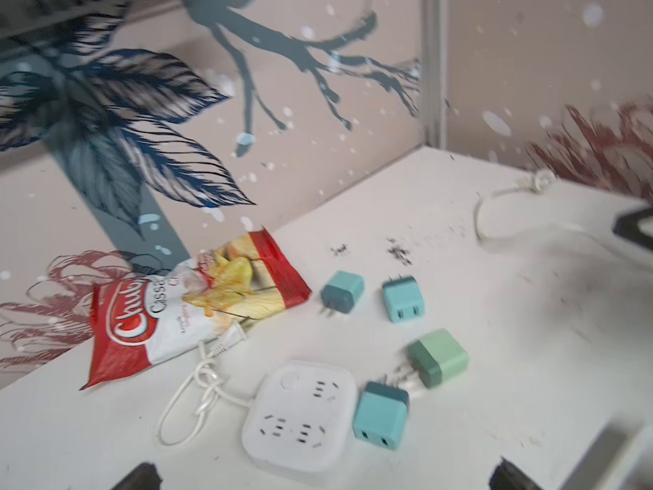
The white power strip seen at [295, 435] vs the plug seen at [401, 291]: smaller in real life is the plug.
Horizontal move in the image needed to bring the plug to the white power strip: left.
